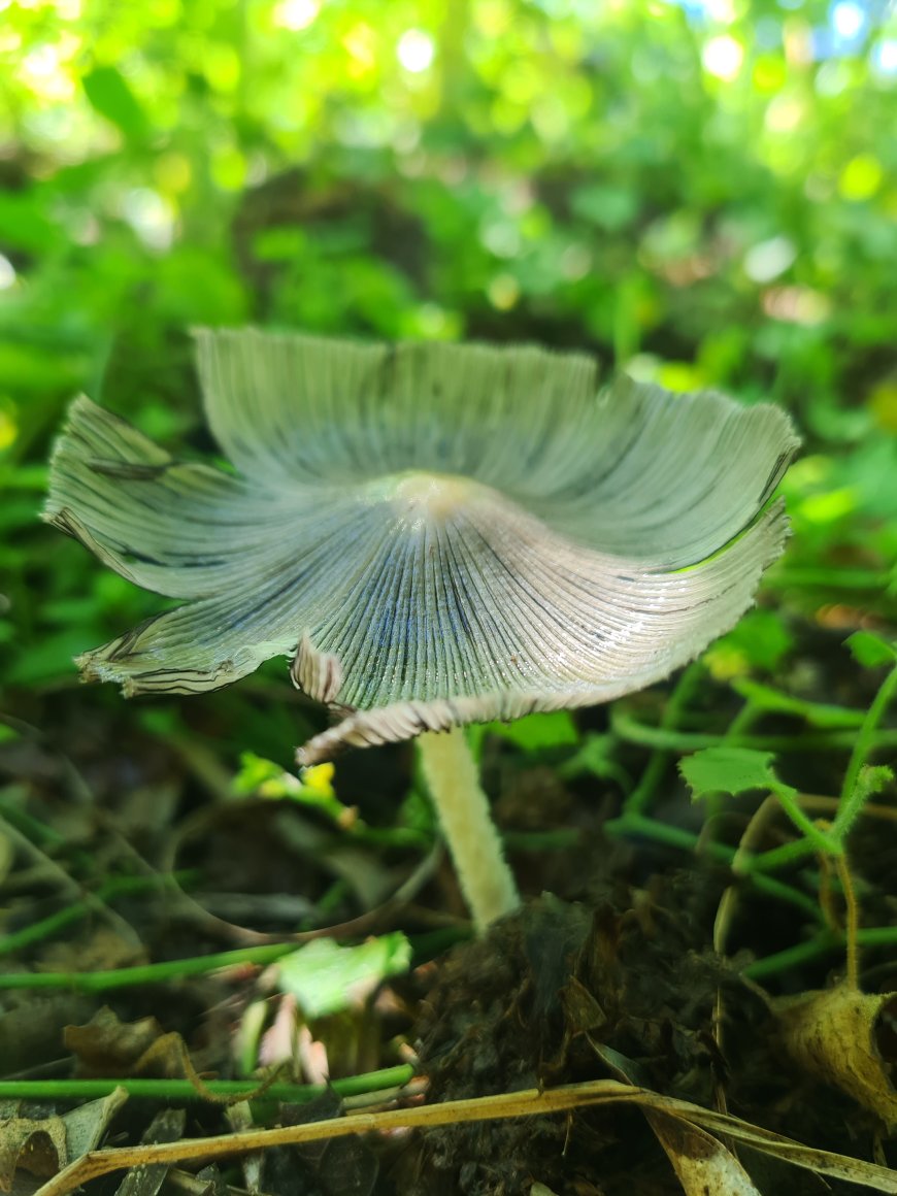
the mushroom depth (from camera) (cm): 10.2
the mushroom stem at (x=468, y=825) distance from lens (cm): 10.1
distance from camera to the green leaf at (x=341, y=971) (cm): 9.3
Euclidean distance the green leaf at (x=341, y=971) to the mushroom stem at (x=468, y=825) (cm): 1.6
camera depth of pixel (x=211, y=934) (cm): 11.1
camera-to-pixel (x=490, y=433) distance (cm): 12.7
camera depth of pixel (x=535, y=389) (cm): 12.7
